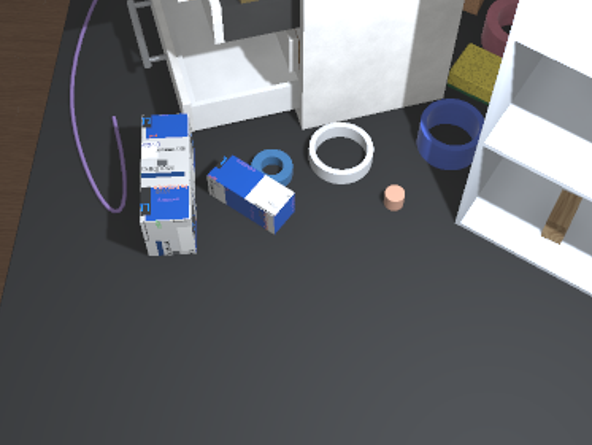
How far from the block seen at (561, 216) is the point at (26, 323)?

2.4 ft.

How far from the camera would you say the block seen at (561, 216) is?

4.0 ft.

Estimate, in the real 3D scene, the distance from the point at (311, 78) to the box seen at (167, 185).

0.8 ft.

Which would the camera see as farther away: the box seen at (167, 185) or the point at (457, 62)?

The point at (457, 62).

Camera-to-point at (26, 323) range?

4.0 ft.

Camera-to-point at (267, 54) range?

4.7 ft.

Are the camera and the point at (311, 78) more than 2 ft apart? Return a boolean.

True

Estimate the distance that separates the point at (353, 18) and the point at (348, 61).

0.3 ft.

